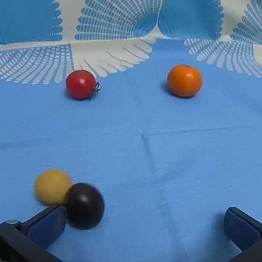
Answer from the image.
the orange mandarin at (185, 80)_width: 0.039 m
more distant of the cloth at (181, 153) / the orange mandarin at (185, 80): the orange mandarin
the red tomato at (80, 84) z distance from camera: 0.236 m
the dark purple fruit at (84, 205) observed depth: 0.137 m
